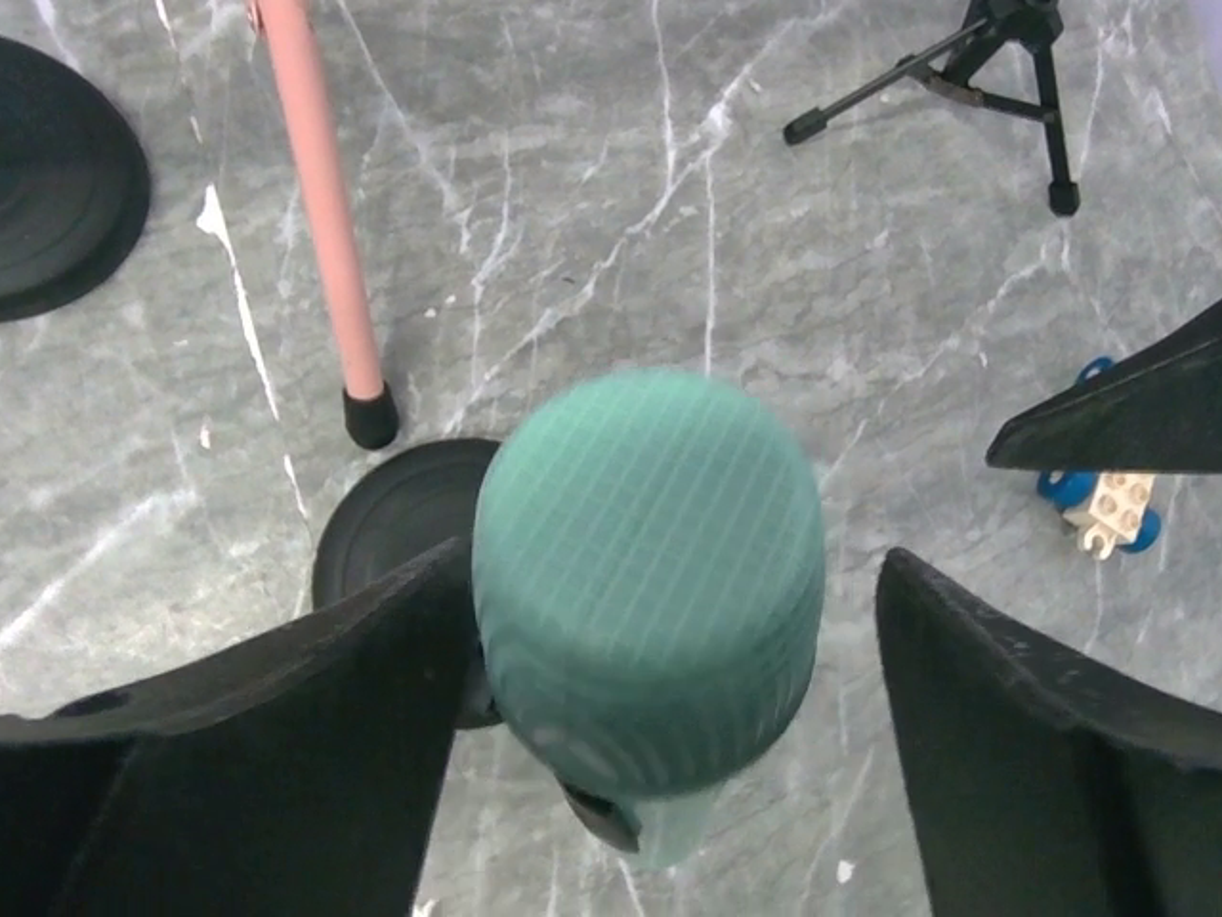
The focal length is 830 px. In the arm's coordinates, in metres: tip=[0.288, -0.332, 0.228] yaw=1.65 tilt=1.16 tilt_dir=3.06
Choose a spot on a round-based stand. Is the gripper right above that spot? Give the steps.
Round-based stand: pixel (25, 161)
Going straight down, the gripper lands at: (520, 619)
Gap right in the picture ≈ -0.191 m
Gap up in the picture ≈ 0.156 m
Picture right, in the arm's axes = (cos(yaw), sin(yaw)) = (cos(1.65), sin(1.65)) = (-0.079, 0.997)
Picture up, in the arm's axes = (-sin(yaw), cos(yaw)) = (-0.997, -0.079)
Move = gap right · picture right + gap up · picture up = -0.191 · (-0.079, 0.997) + 0.156 · (-0.997, -0.079) = (-0.140, -0.203) m
Target = tip + move = (0.288, -0.332) + (-0.140, -0.203) = (0.148, -0.535) m
Length of the move = √((-0.140)² + (-0.203)²) = 0.247 m
Lined up (within 0.02 m)? 0.247 ≥ 0.02, so no
